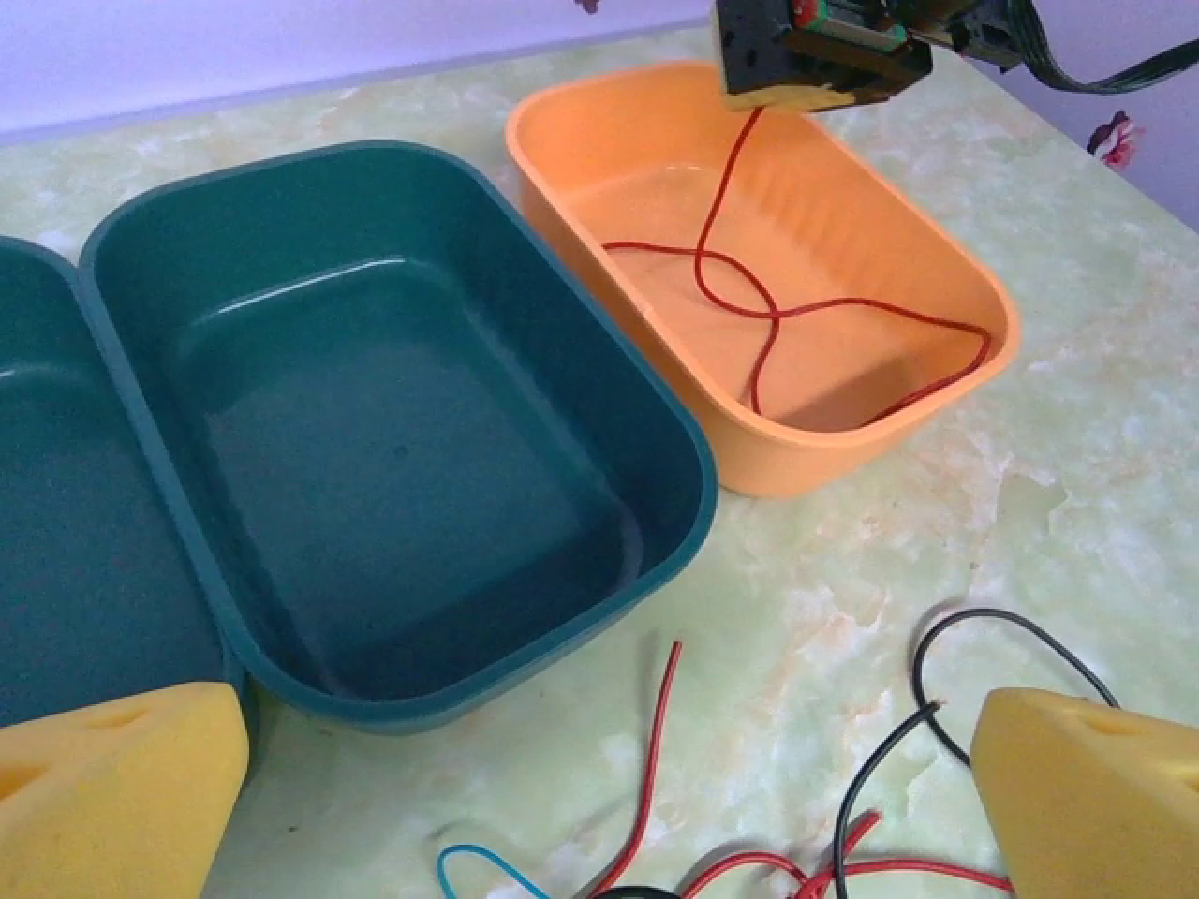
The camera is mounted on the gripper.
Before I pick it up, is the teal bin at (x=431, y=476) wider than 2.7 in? Yes
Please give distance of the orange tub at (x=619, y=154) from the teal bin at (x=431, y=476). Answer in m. Approx. 0.225 m
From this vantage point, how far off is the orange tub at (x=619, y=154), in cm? Approx. 41.8 cm
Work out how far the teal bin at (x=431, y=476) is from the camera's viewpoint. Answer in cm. Approx. 30.9 cm
